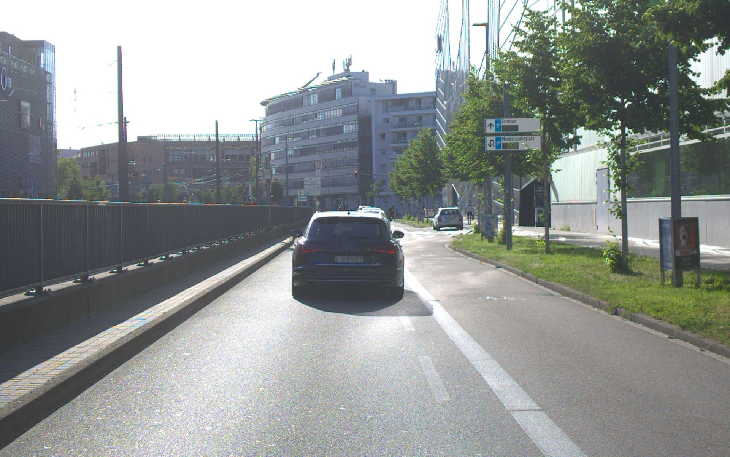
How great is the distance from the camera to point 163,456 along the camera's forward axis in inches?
319

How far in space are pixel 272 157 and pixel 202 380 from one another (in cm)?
4254

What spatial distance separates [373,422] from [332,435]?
2.47 feet

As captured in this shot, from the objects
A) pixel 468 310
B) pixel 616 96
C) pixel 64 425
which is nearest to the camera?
pixel 64 425

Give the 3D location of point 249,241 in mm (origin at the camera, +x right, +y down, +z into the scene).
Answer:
(-3184, 481, 36611)

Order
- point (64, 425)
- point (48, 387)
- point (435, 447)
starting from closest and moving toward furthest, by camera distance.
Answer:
1. point (435, 447)
2. point (64, 425)
3. point (48, 387)

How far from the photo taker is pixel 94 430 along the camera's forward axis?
29.0 feet

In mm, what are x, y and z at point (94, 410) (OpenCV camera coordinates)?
(-2000, 1381, 9717)

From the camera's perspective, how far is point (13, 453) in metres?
8.10

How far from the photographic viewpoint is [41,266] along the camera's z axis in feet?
44.4

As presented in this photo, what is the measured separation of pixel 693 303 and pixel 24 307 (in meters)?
9.87

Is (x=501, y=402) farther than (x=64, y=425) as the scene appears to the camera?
Yes

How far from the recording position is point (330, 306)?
20.0 metres

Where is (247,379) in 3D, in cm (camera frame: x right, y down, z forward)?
(-101, 136, 1147)

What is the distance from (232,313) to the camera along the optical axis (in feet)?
61.7

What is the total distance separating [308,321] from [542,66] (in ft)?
69.3

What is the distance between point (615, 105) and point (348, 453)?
67.7 feet

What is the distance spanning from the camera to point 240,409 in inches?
389

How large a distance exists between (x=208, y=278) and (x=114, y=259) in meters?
6.94

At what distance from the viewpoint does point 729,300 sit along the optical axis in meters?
19.2

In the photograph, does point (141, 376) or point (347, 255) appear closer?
point (141, 376)

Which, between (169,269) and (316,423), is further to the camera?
(169,269)

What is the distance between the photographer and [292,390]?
10.9 m
